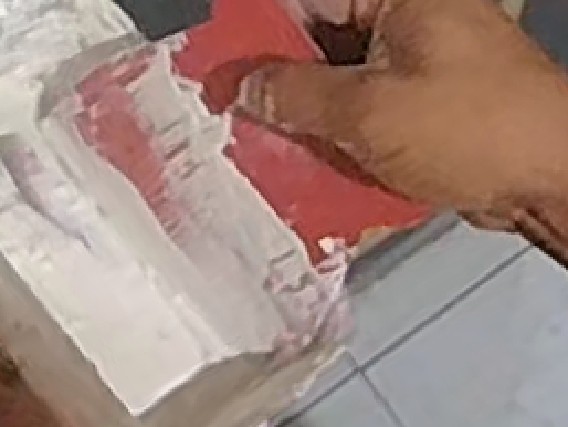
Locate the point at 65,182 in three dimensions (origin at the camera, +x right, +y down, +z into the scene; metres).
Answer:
(-0.080, -0.011, 0.476)

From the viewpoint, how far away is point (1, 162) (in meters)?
0.467

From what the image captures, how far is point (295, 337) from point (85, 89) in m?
0.118

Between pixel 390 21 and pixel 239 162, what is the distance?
76mm

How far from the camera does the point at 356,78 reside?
15.80 inches

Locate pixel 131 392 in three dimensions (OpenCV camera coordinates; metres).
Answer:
(-0.053, 0.062, 0.448)

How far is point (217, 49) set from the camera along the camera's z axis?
1.467 ft

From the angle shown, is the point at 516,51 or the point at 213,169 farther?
the point at 213,169

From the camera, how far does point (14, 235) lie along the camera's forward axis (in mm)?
450

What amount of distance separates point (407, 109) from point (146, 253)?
12.6 cm

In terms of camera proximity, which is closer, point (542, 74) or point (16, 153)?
point (542, 74)

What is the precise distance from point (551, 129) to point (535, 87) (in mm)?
15

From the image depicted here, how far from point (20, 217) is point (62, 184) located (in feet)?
0.086

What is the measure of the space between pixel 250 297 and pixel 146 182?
0.056 m

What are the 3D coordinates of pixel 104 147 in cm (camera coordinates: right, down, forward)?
(-6.5, -2.4, 47.4)

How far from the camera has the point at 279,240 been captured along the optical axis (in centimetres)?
45.2

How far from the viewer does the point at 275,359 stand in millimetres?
463

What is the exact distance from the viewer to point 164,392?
17.85 inches

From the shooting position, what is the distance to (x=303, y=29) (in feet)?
1.425

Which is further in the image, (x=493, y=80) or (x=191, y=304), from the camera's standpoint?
(x=191, y=304)

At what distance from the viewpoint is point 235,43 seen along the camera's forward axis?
0.444 metres
